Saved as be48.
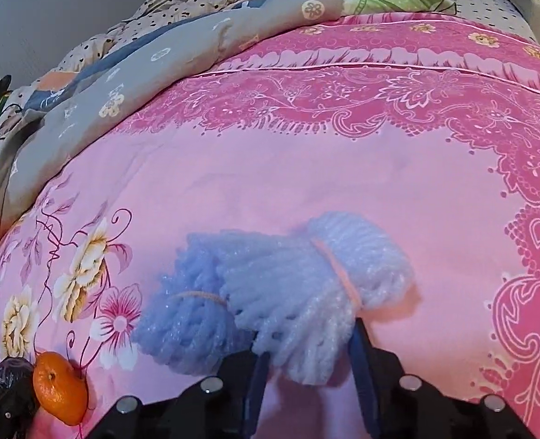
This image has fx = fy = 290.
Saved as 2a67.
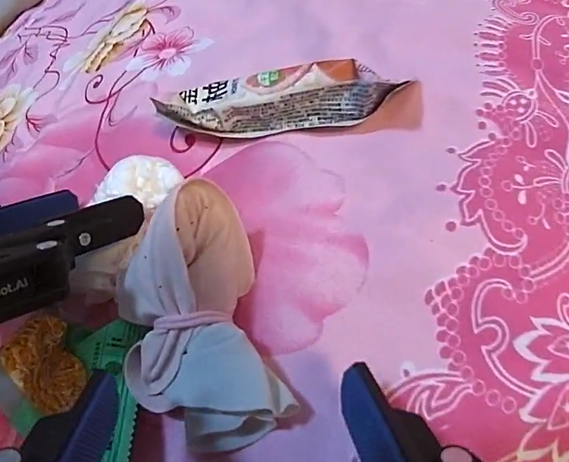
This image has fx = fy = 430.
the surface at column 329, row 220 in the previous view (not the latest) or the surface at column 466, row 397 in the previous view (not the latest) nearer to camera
the surface at column 466, row 397 in the previous view (not the latest)
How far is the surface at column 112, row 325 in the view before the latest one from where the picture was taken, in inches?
6.8 in
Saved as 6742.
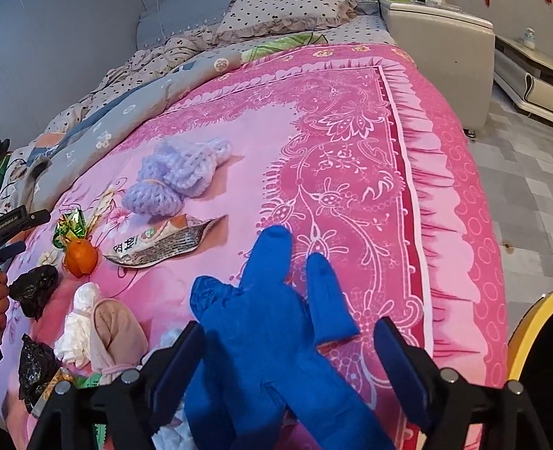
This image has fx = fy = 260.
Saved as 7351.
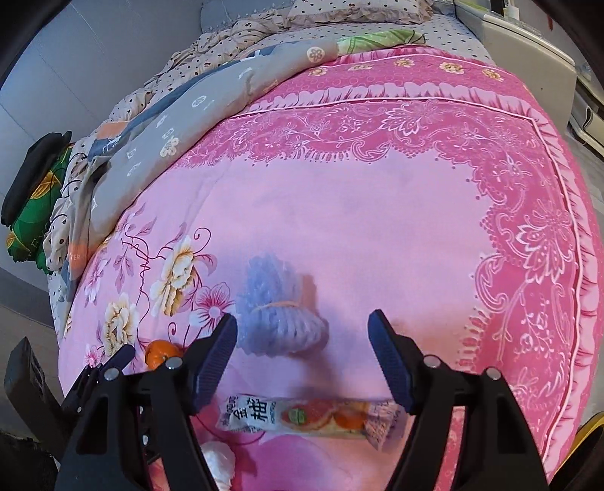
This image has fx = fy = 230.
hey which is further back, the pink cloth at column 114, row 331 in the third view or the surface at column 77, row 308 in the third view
the surface at column 77, row 308 in the third view
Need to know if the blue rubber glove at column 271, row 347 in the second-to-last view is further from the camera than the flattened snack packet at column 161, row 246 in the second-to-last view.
no
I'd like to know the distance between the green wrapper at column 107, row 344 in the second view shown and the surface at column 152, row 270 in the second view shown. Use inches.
1.7 in
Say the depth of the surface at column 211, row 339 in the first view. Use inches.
4.2 in
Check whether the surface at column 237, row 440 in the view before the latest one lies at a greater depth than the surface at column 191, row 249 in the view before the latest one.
no
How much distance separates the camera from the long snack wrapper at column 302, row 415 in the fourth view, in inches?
4.9 in
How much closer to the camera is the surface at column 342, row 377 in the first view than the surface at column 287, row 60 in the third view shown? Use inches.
15.4 in
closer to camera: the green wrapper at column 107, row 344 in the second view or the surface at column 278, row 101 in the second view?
the green wrapper at column 107, row 344 in the second view
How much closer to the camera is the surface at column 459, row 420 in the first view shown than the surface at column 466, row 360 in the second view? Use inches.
3.0 in
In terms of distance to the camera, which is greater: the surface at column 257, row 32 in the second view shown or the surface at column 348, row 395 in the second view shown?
the surface at column 257, row 32 in the second view shown
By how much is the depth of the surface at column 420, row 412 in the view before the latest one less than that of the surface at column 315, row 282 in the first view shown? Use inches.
2.1 in
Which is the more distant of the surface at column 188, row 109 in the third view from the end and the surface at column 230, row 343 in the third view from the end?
the surface at column 188, row 109 in the third view from the end
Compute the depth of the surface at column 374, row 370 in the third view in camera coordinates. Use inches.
4.3 in
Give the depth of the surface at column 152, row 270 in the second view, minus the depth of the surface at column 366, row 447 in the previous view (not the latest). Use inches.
2.4 in
